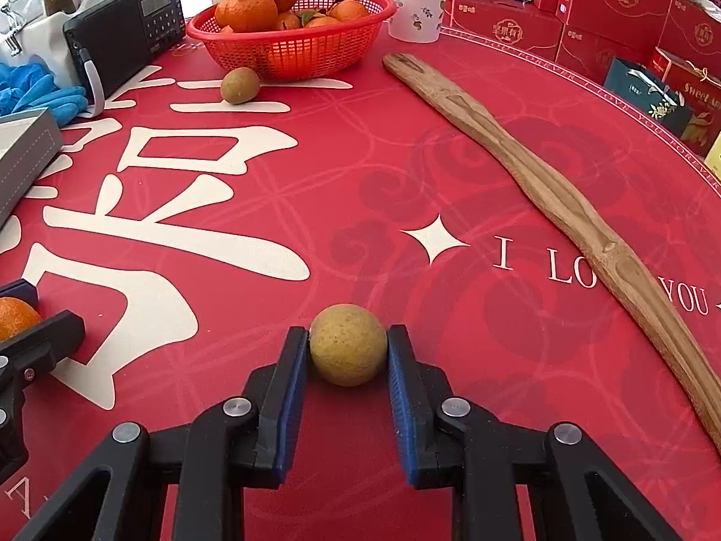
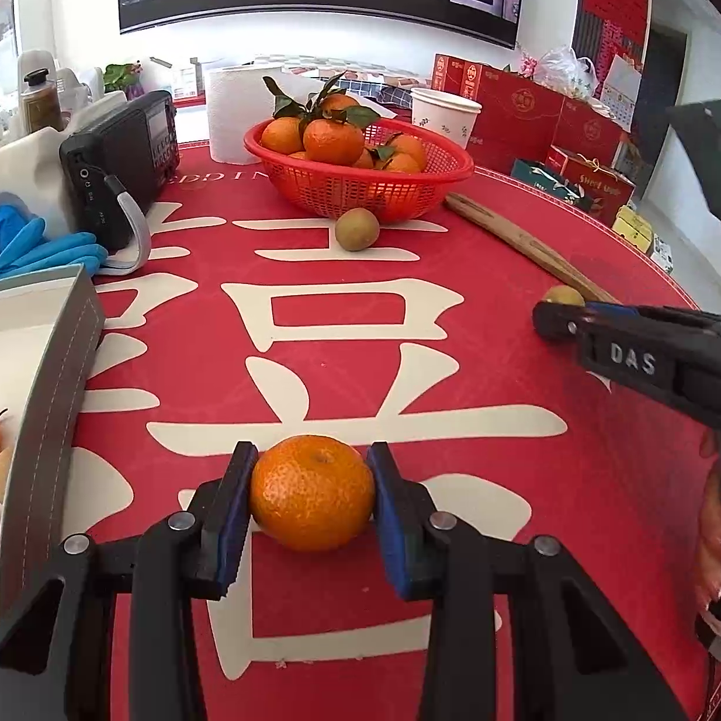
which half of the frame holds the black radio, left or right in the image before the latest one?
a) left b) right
a

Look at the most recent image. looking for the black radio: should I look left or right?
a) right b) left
b

